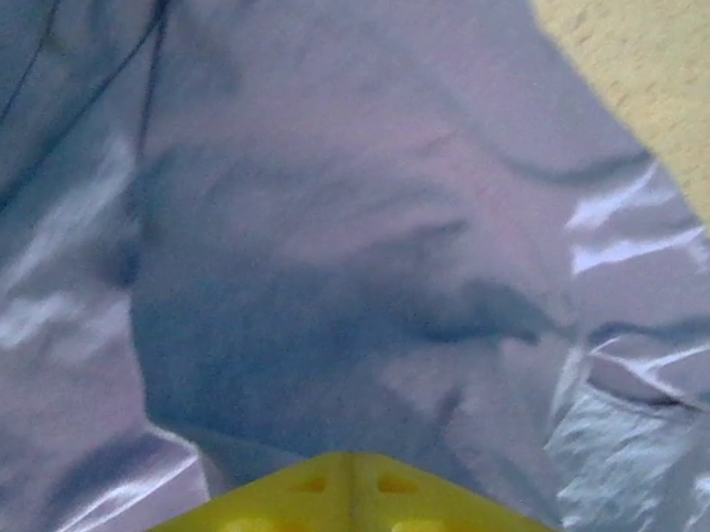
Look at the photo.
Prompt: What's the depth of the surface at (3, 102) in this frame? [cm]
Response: around 13 centimeters

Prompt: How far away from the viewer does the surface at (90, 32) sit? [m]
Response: around 0.14 meters

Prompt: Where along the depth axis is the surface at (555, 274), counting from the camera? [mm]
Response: around 258 millimeters

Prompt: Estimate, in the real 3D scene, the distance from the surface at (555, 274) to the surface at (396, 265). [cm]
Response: around 10 centimeters

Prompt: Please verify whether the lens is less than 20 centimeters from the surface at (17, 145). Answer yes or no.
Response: yes

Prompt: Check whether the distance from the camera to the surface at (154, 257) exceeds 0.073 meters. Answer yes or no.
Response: yes

